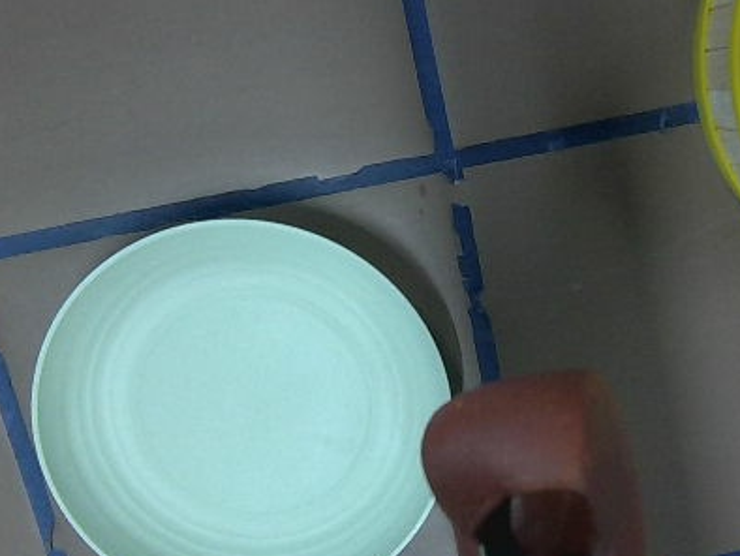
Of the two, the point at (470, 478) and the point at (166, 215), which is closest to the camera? the point at (470, 478)
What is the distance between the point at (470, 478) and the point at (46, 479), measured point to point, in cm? 37.1 cm
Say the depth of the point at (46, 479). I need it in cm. 46.7 cm
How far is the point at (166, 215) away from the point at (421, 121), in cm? 13.1 cm
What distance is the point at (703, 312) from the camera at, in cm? 42.4 cm
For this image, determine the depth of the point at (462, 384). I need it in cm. 44.0 cm
